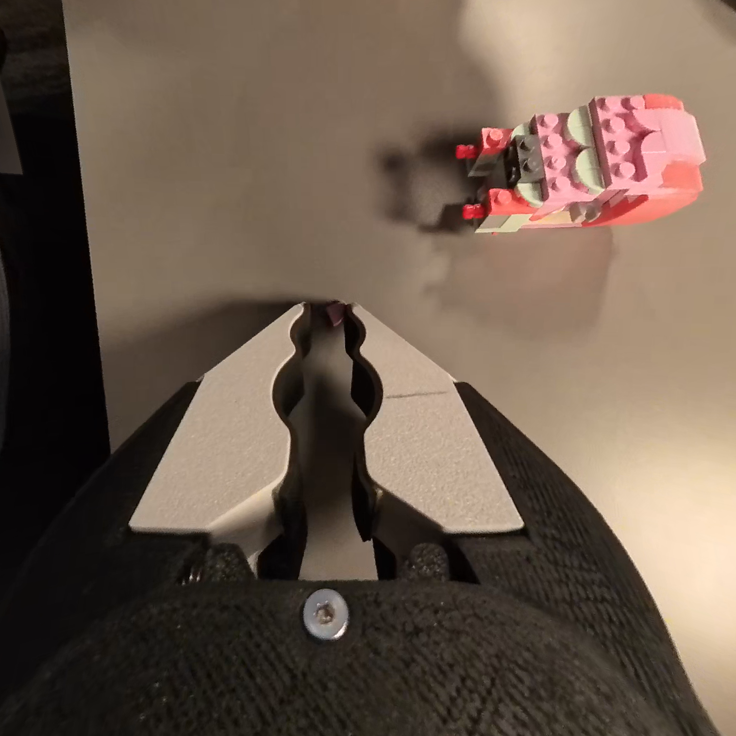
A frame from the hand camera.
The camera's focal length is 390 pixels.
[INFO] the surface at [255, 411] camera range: 0.086 m
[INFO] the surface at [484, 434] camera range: 0.086 m
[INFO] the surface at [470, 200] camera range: 0.168 m
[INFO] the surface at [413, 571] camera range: 0.061 m
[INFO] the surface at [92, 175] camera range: 0.154 m
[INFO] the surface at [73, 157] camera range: 0.249 m
